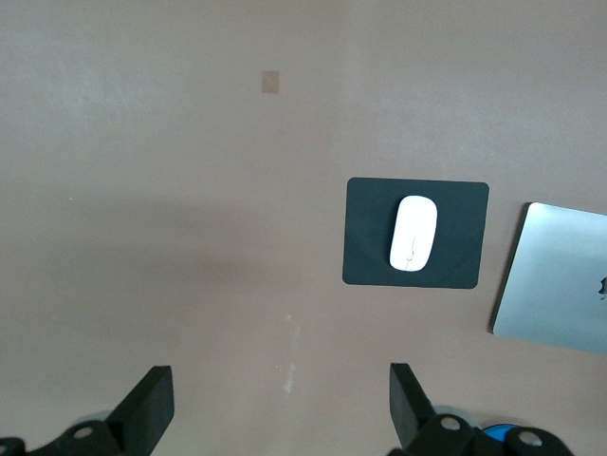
The physical width of the mouse comes out to 61 mm.
Based on the photo, the length of the mouse is estimated at 113 mm.
Measured point to point, the mouse near column 415, row 214 and the silver laptop near column 553, row 303 are 263 mm apart.
